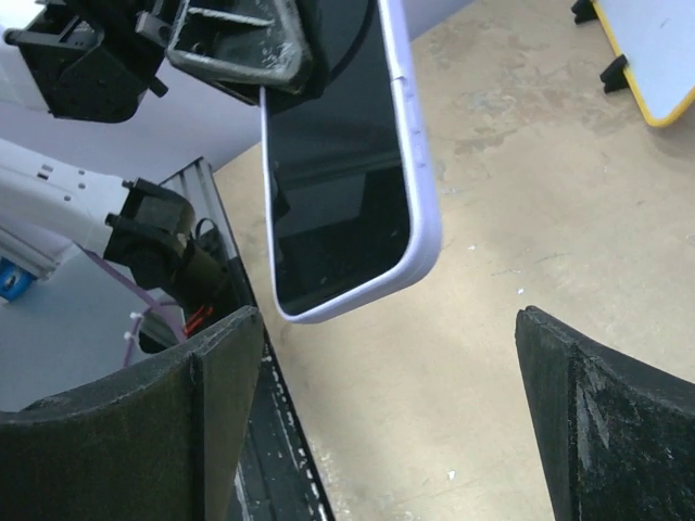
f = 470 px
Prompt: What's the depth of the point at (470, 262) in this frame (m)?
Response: 0.445

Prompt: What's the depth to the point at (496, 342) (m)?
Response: 0.386

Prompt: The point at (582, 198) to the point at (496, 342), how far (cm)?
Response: 16.7

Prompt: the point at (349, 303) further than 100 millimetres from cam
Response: yes

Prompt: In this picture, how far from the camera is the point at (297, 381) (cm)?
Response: 45.7

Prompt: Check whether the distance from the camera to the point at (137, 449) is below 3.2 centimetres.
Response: no

